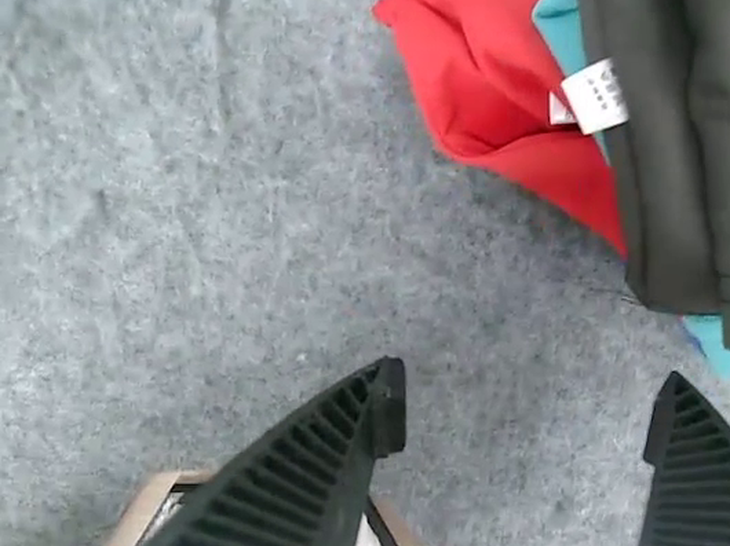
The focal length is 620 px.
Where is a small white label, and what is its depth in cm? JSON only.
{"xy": [592, 90], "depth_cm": 14.6}
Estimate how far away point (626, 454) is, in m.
0.251
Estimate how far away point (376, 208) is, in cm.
22.4
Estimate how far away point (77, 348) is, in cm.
21.5
